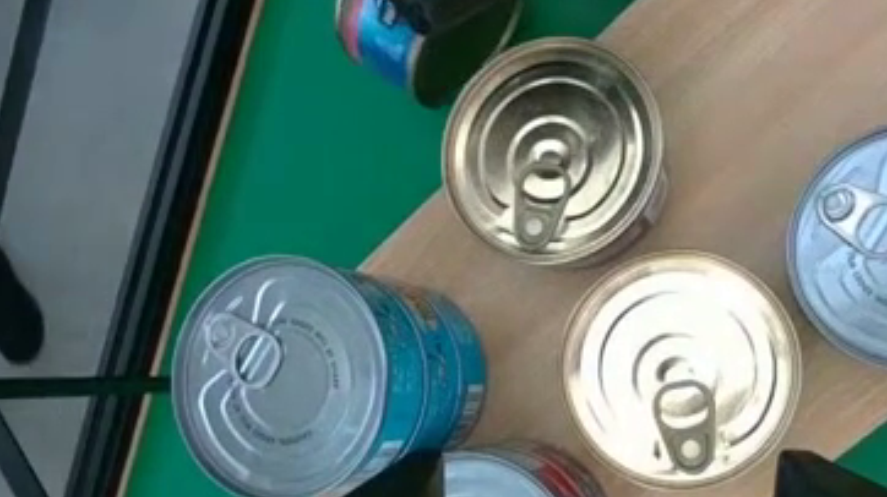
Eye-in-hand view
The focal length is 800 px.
<question>need width of the gold-lidded tin seen at column 554, row 140</question>
<answer>roughly 3.2 in</answer>
